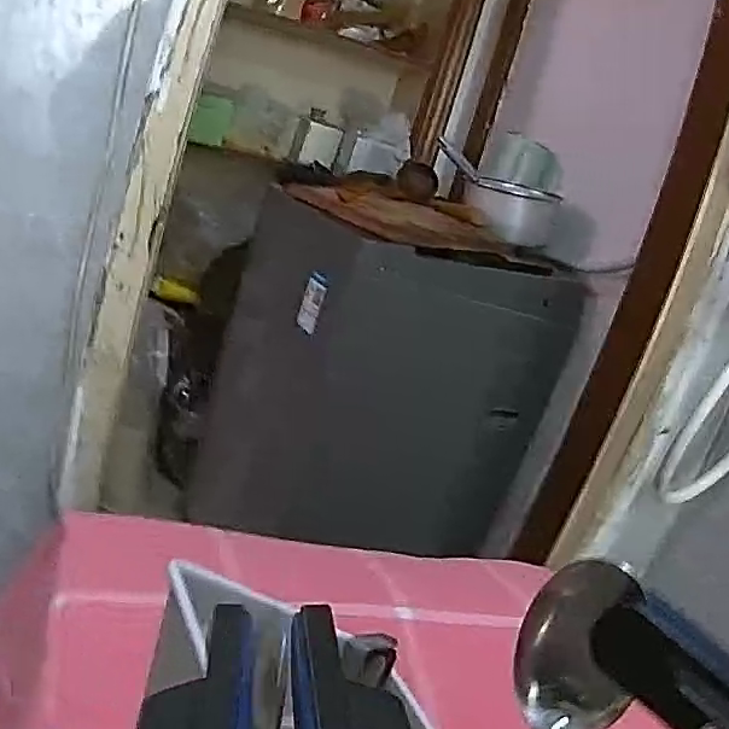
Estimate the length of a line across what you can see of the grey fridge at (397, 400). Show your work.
True size: about 68.1 cm
Endpoints: (218, 348), (532, 440)
Size in the image = sqrt((532 - 218)^2 + (440 - 348)^2) = 327 px
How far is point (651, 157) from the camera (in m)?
1.159
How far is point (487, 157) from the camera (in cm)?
167.3
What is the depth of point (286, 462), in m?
1.288
